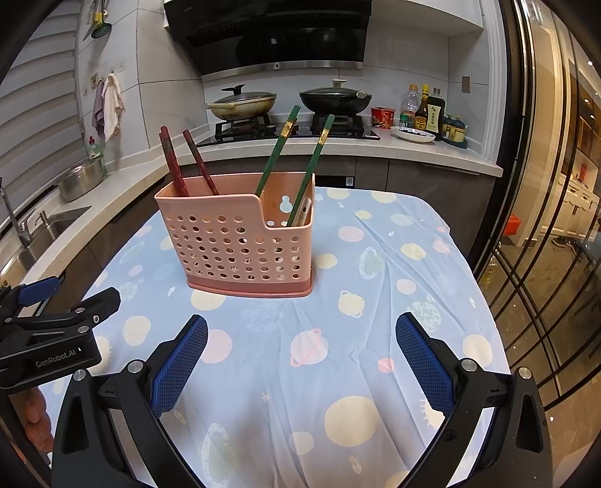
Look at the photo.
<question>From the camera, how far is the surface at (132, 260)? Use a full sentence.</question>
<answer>The z-distance from the camera to the surface at (132, 260) is 0.367m.</answer>
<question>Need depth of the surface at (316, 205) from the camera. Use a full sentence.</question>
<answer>The depth of the surface at (316, 205) is 0.485m.</answer>
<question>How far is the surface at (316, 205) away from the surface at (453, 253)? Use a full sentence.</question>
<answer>The actual distance between the surface at (316, 205) and the surface at (453, 253) is close to 0.294m.</answer>
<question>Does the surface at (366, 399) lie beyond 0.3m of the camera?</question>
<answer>No</answer>
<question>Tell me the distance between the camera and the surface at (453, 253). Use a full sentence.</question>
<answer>The distance from the camera to the surface at (453, 253) is 0.360m.</answer>
